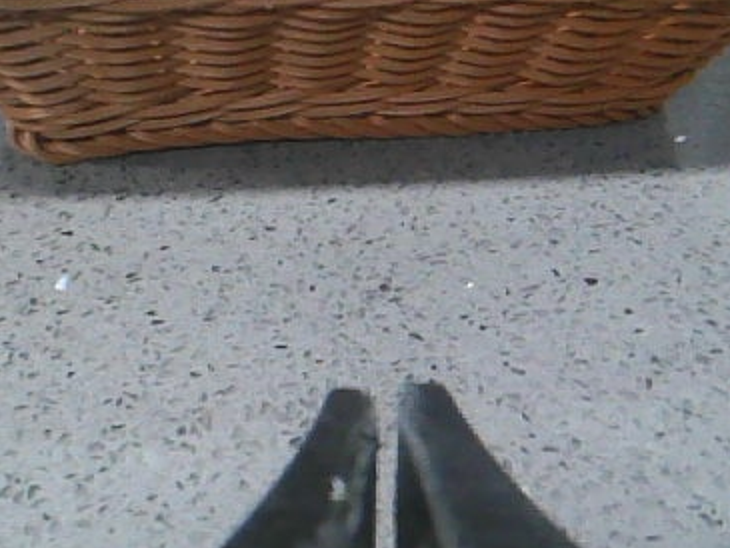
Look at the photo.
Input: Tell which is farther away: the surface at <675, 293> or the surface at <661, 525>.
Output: The surface at <675, 293> is deeper.
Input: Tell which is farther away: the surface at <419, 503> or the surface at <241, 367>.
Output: The surface at <241, 367> is deeper.
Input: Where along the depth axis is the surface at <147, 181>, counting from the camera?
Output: About 0.242 m from the camera.
